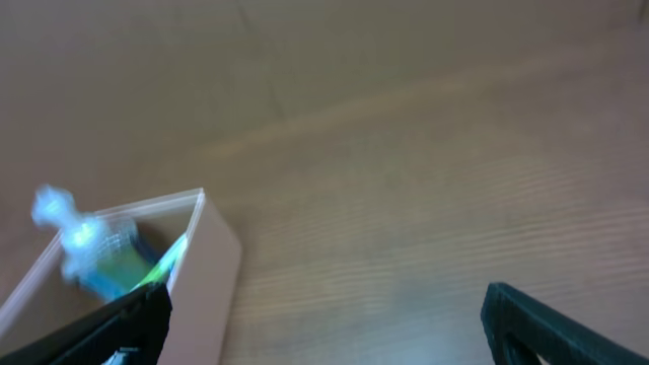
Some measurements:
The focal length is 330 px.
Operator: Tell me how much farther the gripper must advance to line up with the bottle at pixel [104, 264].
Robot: ~20.3 cm
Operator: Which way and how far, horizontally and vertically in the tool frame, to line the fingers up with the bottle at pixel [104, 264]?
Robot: 23.0 cm left, 15.1 cm down
